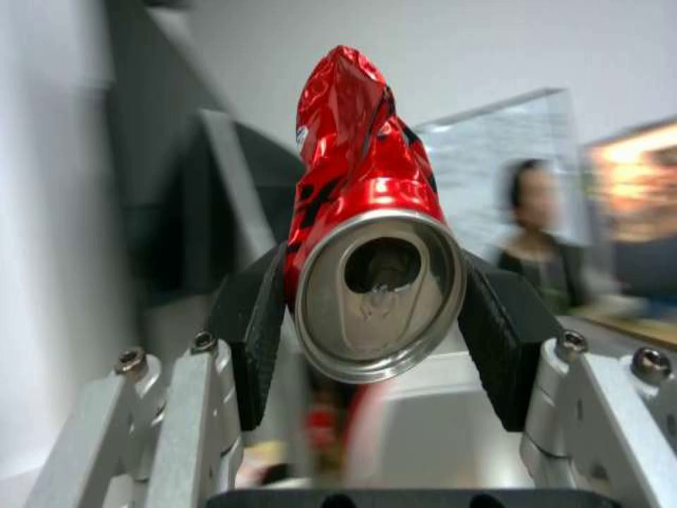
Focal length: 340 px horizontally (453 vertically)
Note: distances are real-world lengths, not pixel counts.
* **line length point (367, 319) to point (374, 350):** 0.4 inches
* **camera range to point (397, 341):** 4.8 inches
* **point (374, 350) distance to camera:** 4.8 inches
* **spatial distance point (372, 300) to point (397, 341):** 0.6 inches
